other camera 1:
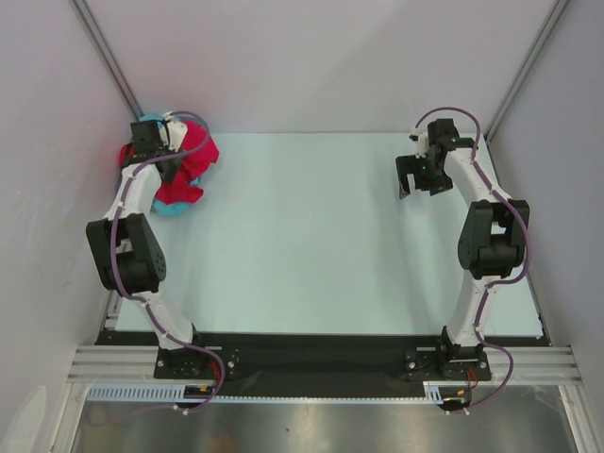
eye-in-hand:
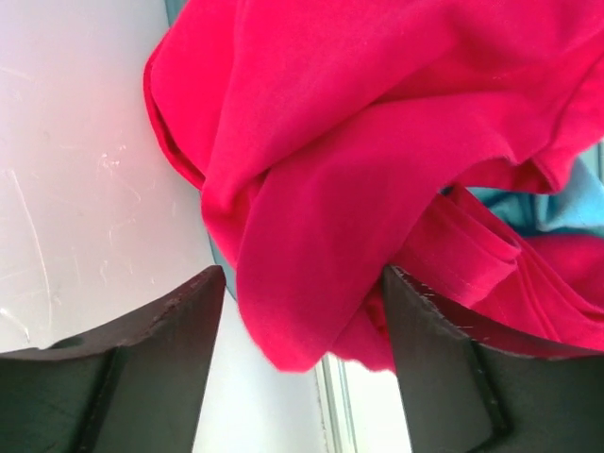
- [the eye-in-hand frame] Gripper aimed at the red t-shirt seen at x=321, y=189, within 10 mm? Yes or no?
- No.
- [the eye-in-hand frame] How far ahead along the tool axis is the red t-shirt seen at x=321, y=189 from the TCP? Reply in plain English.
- Around 22 mm forward.
